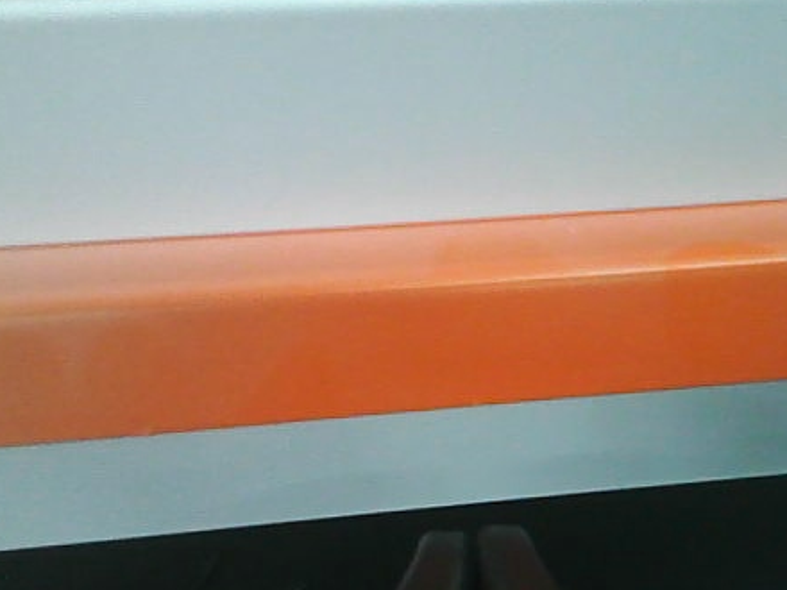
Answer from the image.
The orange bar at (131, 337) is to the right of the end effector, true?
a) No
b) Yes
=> a
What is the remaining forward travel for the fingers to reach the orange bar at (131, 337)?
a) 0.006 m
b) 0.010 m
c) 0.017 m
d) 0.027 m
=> d
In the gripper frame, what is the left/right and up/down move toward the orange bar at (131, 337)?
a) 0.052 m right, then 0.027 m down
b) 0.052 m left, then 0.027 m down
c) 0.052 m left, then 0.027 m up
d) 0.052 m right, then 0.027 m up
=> c
